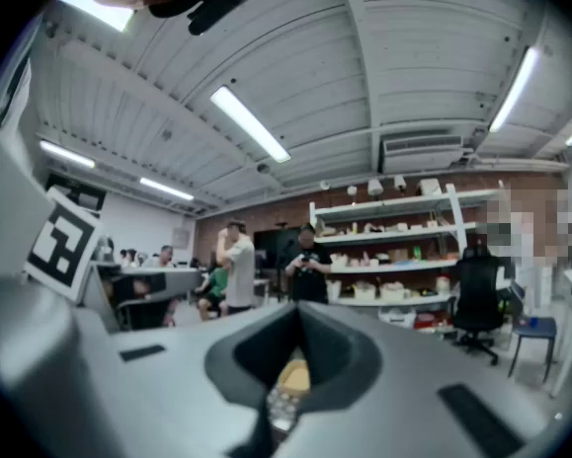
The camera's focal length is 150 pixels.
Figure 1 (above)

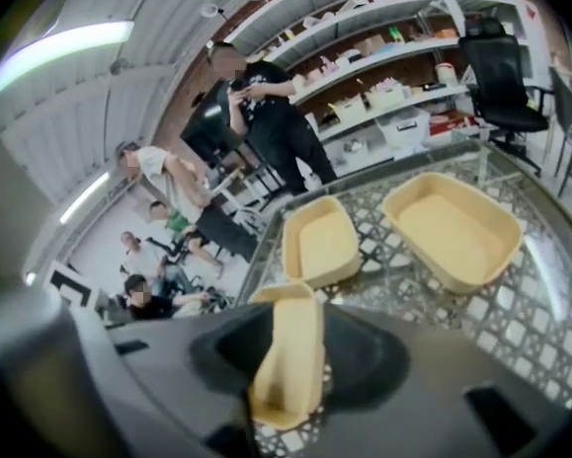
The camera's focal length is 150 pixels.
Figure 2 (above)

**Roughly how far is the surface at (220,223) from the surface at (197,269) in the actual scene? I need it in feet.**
6.8

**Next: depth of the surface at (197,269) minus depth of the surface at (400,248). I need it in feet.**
7.6

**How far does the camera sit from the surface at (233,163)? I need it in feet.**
7.5

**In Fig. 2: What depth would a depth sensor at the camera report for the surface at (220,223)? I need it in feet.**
3.3

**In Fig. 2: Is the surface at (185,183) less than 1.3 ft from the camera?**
Nope.

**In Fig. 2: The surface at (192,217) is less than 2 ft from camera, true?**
Nope.

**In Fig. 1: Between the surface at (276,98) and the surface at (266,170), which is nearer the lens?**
surface at (276,98)

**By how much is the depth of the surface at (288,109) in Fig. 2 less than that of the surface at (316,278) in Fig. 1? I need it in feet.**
2.1

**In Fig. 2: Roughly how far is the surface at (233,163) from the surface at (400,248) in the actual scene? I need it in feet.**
8.6

